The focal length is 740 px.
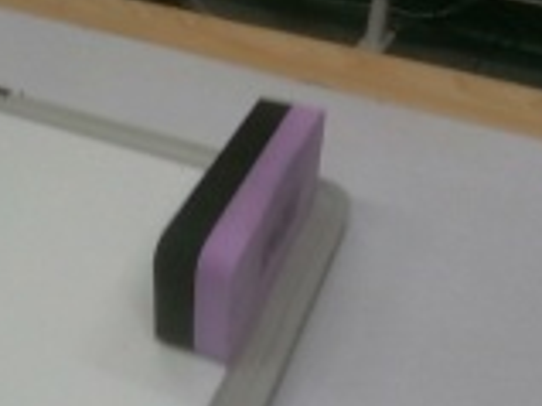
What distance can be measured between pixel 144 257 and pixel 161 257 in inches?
2.46

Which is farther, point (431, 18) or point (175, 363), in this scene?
point (431, 18)

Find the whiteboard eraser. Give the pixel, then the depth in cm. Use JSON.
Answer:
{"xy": [240, 226], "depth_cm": 24.9}

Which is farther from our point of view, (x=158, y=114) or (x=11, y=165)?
(x=158, y=114)

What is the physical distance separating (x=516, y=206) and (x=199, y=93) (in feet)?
0.589

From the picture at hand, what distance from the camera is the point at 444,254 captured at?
337 millimetres

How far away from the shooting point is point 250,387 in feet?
0.849

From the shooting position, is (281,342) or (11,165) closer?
(281,342)

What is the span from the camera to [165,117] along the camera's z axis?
1.317 feet

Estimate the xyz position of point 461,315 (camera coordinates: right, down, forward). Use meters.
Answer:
(0.075, 0.044, 0.308)

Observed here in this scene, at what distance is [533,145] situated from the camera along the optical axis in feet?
1.370

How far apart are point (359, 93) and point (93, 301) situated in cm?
25.2

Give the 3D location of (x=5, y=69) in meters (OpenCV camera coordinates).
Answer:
(-0.159, -0.079, 0.424)

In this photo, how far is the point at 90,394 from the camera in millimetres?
250

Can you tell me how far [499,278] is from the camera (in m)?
0.329

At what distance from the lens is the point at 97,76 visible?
16.93 inches

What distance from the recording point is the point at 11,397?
0.806 ft

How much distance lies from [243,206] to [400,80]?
0.270 metres
